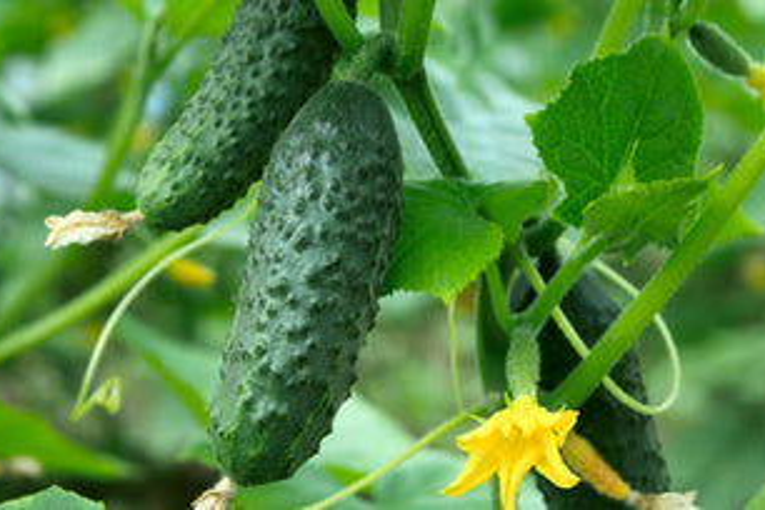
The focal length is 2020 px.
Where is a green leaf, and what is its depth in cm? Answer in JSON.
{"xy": [621, 123], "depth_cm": 53.4}
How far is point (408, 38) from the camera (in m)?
0.549
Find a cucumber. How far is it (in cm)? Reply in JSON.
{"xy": [306, 283], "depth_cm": 50.7}
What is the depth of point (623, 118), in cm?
53.3
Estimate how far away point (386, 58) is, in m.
0.553
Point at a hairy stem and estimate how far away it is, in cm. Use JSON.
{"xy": [53, 318], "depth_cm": 74.5}
